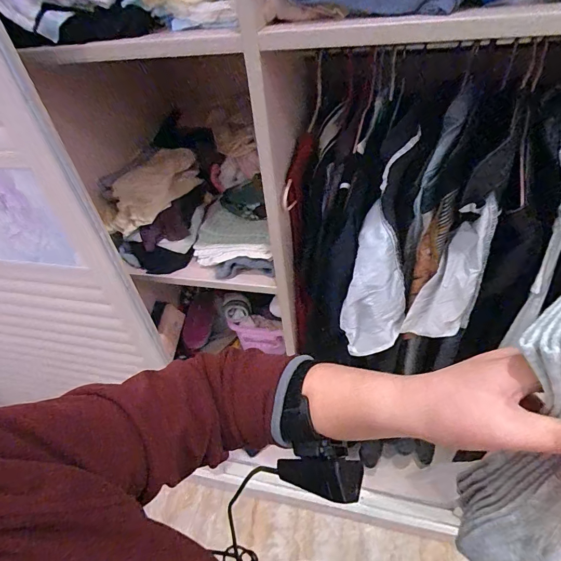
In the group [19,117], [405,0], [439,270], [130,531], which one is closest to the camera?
[130,531]

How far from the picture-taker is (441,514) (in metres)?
1.103

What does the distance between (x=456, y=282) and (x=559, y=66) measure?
1.200ft

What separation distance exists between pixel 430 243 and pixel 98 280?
0.582 metres

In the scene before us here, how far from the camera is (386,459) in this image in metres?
1.222

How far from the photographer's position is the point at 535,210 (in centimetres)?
55.2

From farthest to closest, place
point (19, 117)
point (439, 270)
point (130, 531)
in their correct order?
1. point (439, 270)
2. point (19, 117)
3. point (130, 531)

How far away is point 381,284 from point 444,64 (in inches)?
14.81

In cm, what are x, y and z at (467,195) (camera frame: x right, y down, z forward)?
(28.1, -12.8, 56.8)

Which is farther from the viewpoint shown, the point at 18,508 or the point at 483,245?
the point at 483,245

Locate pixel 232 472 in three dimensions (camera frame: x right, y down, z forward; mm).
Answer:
(-162, 657, 1289)

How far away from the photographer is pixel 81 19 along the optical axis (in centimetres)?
50.5

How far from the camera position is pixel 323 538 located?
120.1 cm

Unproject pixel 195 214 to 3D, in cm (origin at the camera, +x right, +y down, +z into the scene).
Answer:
(-17.7, -13.6, 78.1)

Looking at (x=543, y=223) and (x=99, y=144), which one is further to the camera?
(x=99, y=144)

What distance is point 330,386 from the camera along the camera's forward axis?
10.99 inches

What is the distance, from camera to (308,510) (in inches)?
50.42

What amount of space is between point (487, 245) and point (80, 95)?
0.676 meters

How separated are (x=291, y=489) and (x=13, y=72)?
4.089ft

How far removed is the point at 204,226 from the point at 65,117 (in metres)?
0.301

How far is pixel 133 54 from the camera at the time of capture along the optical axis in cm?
47.4

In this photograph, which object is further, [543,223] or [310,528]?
[310,528]

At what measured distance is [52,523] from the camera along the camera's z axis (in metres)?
0.184
